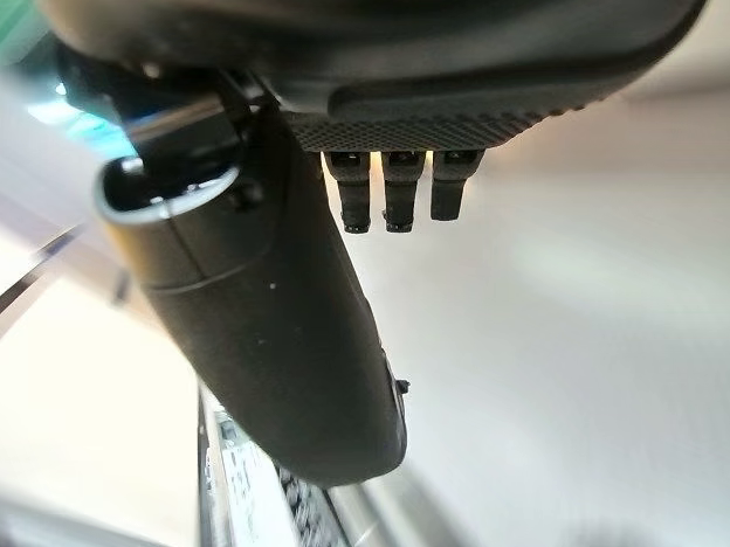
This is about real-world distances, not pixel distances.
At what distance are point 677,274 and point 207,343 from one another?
0.226 metres

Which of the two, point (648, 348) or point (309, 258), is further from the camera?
point (648, 348)

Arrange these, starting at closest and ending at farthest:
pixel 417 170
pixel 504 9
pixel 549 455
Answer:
pixel 504 9
pixel 417 170
pixel 549 455

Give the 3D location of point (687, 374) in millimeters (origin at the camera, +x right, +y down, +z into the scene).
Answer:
(151, 48, 165)

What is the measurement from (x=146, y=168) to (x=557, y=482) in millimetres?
224

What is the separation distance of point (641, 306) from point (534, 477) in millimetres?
109

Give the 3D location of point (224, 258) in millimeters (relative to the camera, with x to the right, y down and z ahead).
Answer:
(-22, -2, 56)

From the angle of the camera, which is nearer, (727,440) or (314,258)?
(314,258)

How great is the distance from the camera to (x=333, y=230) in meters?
0.070

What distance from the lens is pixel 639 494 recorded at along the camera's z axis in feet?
0.517

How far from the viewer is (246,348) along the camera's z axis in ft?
0.209

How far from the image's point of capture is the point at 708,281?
174mm

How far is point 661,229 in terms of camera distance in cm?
19.8

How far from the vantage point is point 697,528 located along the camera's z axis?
5.49 inches

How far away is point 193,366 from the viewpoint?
0.218 feet

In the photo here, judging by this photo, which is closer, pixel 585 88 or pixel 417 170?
pixel 585 88

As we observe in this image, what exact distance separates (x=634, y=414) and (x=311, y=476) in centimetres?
16.9

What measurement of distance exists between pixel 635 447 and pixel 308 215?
0.197 m

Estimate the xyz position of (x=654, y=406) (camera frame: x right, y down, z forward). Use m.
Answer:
(0.139, 0.064, 0.168)

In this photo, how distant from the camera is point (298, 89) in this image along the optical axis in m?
0.052

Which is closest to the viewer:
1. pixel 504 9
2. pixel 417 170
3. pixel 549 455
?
pixel 504 9

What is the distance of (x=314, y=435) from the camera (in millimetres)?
79

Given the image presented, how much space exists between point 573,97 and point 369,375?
6.4 centimetres
